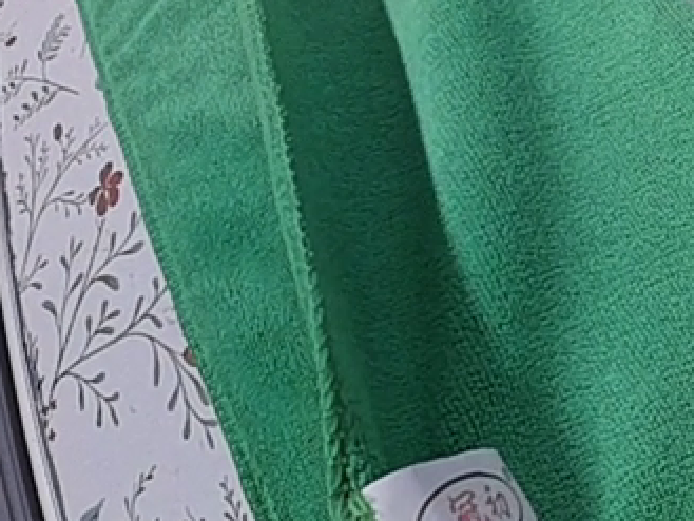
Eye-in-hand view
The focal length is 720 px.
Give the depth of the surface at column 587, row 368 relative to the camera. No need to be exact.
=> Roughly 14 centimetres
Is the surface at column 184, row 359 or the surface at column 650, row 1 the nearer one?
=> The surface at column 650, row 1
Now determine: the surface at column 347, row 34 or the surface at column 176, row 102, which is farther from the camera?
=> The surface at column 176, row 102
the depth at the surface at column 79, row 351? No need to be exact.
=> Roughly 24 centimetres
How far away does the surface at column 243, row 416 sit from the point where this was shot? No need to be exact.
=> Roughly 19 centimetres
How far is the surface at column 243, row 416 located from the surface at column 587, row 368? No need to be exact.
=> Roughly 10 centimetres
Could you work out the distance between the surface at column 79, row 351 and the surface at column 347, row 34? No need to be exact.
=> Roughly 14 centimetres
